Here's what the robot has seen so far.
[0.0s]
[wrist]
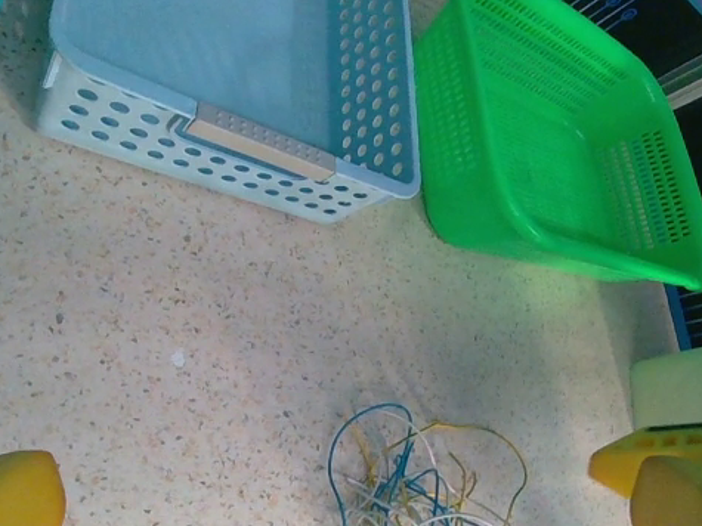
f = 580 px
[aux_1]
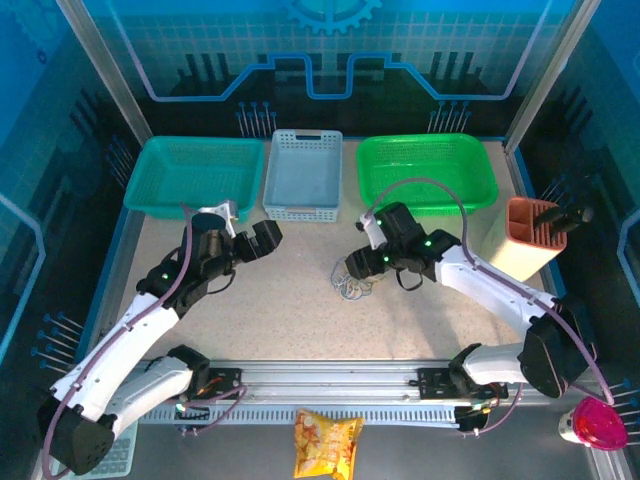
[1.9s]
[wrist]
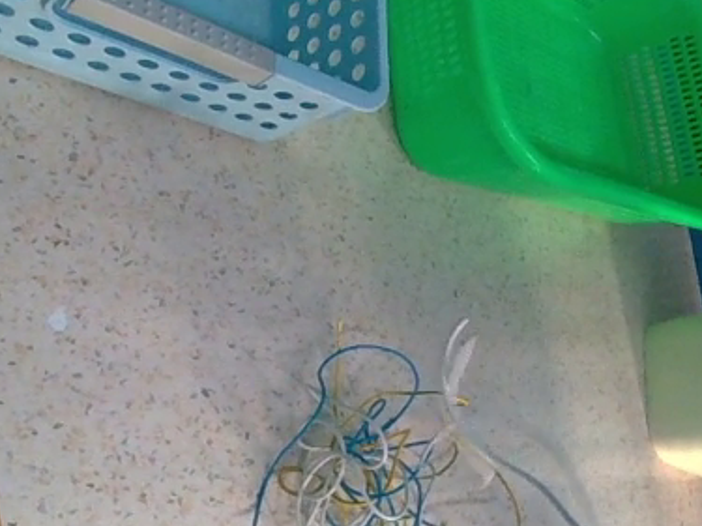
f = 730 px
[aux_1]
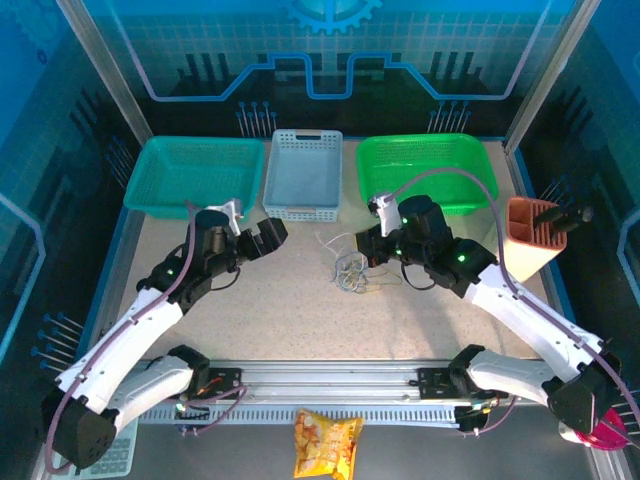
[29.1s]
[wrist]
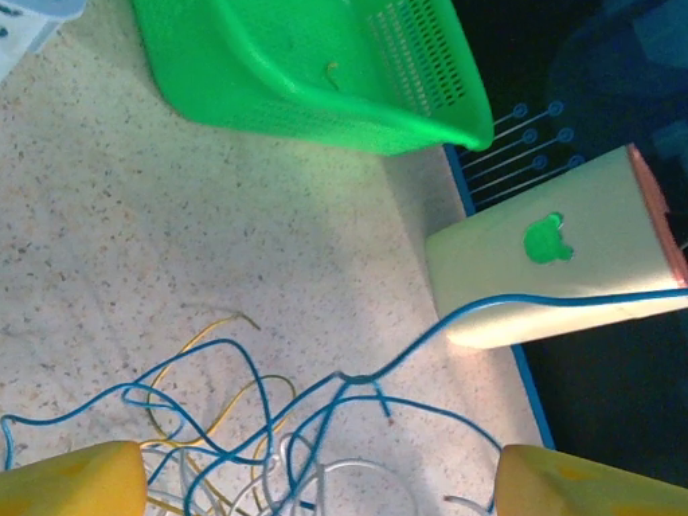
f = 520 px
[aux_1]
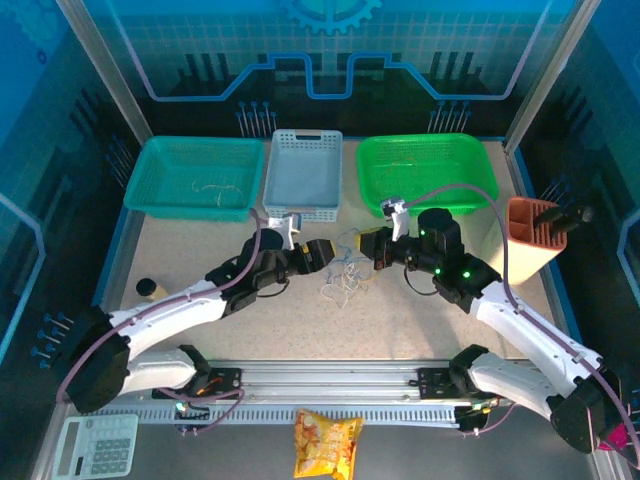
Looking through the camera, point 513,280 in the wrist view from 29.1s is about 48.2 centimeters away.
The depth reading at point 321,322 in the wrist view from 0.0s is 37.5 centimeters.
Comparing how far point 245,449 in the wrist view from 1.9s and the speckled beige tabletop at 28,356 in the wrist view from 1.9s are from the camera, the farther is point 245,449 in the wrist view from 1.9s.
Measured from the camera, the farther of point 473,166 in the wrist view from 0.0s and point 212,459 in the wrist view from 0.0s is point 473,166 in the wrist view from 0.0s.
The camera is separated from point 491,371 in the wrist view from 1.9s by 47.4 centimeters.
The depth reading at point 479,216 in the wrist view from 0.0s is 42.4 centimeters.
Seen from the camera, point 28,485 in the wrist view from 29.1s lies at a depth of 6.9 centimeters.
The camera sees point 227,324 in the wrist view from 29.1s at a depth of 31.0 centimeters.
